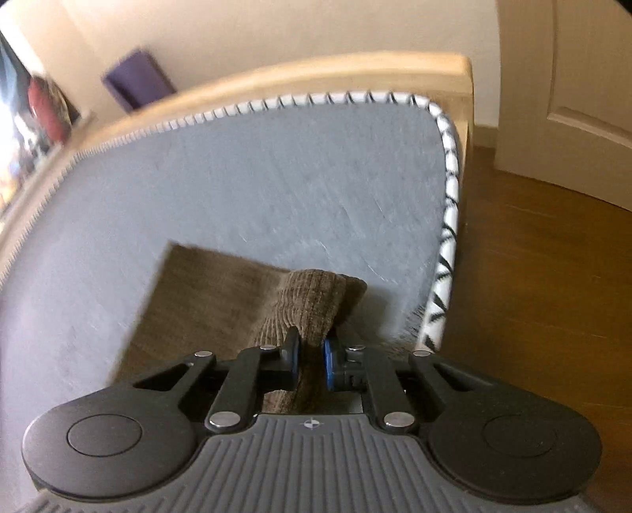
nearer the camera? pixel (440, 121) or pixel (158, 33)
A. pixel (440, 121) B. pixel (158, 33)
A
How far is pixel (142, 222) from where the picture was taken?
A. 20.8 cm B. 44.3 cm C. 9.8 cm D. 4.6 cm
B
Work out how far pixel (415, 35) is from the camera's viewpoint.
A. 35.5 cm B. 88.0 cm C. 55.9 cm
C
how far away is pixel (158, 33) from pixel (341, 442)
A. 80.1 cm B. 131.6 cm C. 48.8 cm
B
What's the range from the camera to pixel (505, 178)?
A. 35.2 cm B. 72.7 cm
B
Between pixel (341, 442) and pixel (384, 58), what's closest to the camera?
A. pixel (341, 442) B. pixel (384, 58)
A
